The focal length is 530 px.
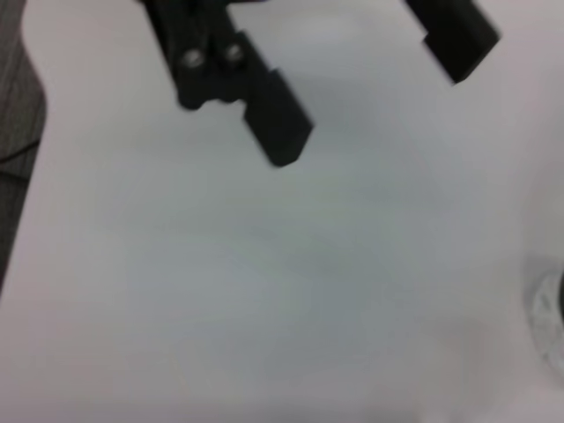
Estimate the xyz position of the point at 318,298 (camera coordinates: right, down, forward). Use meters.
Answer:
(0.013, 0.037, 0.232)

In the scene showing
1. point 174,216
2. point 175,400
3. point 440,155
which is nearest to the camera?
point 175,400

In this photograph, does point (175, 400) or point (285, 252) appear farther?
point (285, 252)

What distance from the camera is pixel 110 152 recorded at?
247 millimetres

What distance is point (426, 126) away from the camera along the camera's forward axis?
0.281 meters

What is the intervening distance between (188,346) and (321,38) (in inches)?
7.18

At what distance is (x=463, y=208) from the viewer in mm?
263

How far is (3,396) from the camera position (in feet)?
0.652

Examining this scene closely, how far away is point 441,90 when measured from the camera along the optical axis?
11.57 inches

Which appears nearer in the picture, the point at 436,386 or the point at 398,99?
the point at 436,386

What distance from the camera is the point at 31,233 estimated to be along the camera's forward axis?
0.226m

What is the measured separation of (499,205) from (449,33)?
13.4 centimetres

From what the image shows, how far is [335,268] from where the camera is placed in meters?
0.239

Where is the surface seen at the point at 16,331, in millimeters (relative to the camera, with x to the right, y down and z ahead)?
(-105, 46, 209)

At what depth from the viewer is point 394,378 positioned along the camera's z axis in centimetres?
22.3

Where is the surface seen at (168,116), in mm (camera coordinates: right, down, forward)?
(-58, -47, 260)

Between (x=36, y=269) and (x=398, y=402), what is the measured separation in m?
0.157

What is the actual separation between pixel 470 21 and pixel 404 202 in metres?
0.120

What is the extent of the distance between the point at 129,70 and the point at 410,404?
20.3 cm

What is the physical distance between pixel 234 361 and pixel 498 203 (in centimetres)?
15.1

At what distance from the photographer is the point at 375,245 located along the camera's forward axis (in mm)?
247

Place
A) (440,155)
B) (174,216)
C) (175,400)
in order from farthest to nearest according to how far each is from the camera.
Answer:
(440,155)
(174,216)
(175,400)
